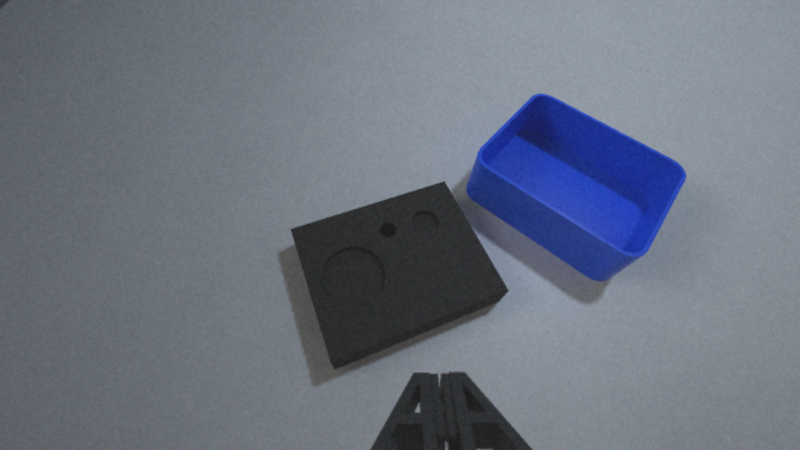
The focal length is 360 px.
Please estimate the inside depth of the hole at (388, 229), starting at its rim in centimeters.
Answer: 1.4
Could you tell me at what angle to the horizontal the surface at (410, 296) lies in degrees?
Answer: 0
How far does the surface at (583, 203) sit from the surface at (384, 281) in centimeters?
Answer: 16.1
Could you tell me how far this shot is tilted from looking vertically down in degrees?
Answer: 31
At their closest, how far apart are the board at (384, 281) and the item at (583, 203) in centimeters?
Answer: 2.0
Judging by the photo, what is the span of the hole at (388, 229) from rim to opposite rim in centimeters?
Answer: 1.1
